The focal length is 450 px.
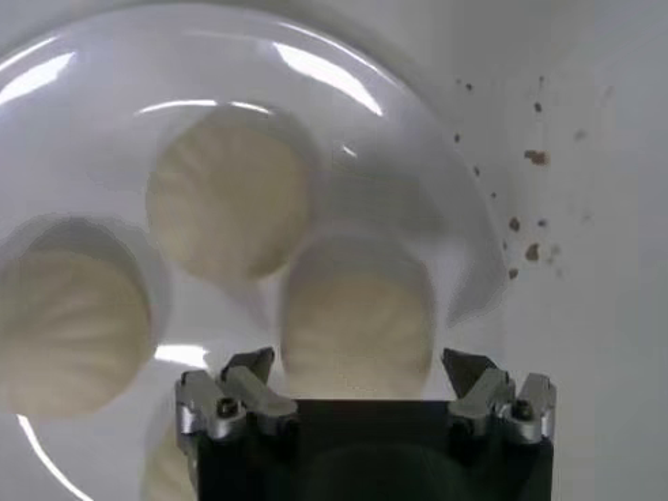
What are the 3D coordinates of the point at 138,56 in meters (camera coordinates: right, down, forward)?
(-0.094, -0.093, 0.215)

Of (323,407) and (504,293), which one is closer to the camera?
(323,407)

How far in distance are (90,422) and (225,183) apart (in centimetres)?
14.4

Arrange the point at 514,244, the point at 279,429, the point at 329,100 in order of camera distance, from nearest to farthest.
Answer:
the point at 279,429, the point at 329,100, the point at 514,244

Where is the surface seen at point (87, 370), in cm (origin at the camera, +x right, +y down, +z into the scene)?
(-12.2, 6.0, 22.1)

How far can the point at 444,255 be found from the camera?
0.243 meters

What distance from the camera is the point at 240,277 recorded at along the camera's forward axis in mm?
238

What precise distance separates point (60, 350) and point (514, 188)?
0.258m

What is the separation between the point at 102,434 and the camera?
23.4 cm

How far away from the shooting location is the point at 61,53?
0.206 meters

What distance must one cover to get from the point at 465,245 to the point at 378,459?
0.141 m

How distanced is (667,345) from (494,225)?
14.4cm

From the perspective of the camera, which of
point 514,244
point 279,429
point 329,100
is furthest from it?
point 514,244

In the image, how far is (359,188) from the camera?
24.2 centimetres

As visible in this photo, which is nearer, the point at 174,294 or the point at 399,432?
the point at 399,432

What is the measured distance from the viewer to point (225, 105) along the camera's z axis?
227 mm

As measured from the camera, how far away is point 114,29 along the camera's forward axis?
0.207 meters

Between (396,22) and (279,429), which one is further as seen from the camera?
(396,22)

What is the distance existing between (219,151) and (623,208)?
0.780ft

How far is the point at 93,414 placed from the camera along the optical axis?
23.3 cm

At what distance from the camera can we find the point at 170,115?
0.226m

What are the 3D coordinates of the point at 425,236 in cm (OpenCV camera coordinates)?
(5.0, -0.8, 24.2)

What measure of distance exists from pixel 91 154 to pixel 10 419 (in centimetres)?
14.1
